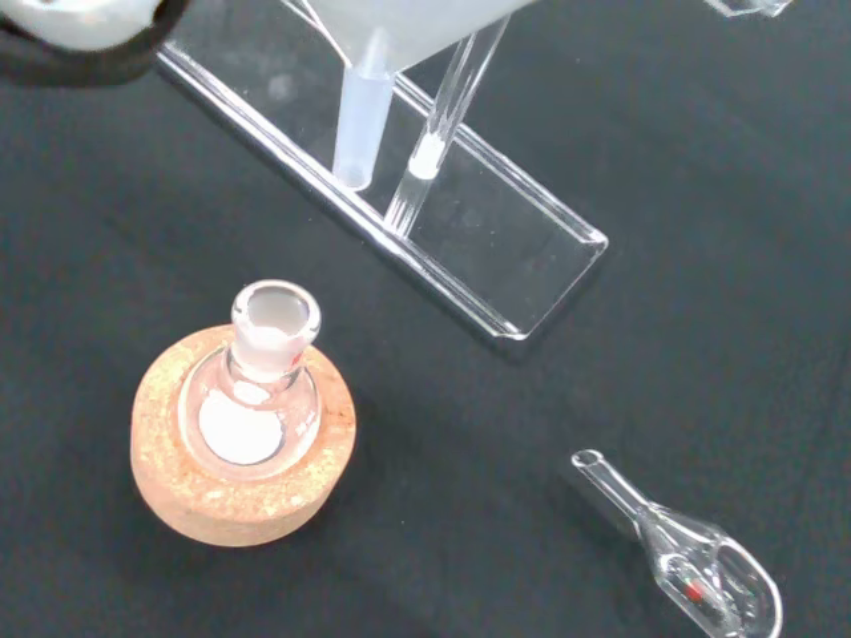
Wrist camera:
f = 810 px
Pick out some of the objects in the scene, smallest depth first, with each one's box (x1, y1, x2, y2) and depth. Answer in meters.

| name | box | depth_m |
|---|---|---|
| round-bottom glass flask | [178, 280, 322, 480] | 0.282 |
| pear-shaped glass flask | [572, 449, 783, 638] | 0.339 |
| clear acrylic stand | [160, 0, 608, 340] | 0.424 |

